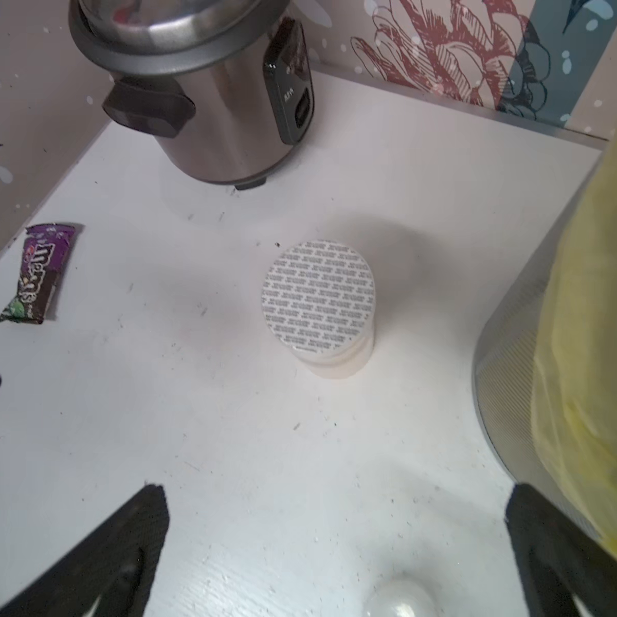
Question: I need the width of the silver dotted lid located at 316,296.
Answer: 82 mm

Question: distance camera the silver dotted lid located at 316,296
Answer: 249 mm

